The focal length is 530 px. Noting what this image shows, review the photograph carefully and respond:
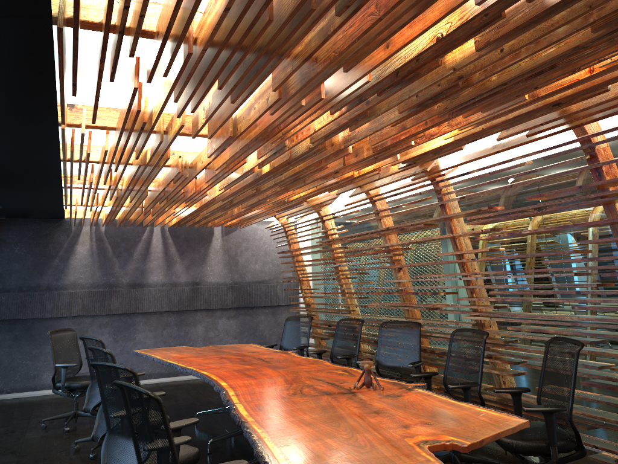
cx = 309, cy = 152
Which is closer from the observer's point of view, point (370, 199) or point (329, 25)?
point (329, 25)

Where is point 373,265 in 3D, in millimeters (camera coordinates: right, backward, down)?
(1140, -9301, 1984)

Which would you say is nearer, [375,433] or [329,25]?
[329,25]

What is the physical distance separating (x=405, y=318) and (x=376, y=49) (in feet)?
15.4

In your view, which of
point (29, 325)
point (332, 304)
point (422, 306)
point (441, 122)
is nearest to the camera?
point (441, 122)

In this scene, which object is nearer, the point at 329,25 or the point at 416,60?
the point at 329,25

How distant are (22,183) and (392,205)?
5494 mm

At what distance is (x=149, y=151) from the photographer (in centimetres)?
510

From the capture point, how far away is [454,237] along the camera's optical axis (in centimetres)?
574

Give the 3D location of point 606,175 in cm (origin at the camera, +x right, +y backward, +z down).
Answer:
(232, -412, 18)

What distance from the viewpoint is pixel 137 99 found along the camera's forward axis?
3.63 m

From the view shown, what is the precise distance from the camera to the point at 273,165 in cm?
555

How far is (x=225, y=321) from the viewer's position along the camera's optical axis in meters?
10.8

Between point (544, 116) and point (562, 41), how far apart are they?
1401 millimetres

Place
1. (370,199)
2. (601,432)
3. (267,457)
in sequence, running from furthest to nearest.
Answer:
1. (370,199)
2. (601,432)
3. (267,457)

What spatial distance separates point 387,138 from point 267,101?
134cm

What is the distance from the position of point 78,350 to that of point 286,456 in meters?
5.80

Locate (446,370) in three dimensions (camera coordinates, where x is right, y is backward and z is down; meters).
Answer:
(1.37, -5.26, 2.16)

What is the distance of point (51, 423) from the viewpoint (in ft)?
23.6

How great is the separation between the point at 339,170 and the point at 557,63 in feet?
10.3

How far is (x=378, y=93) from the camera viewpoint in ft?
11.6

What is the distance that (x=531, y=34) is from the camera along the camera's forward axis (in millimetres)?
2795

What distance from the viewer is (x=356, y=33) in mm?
2689
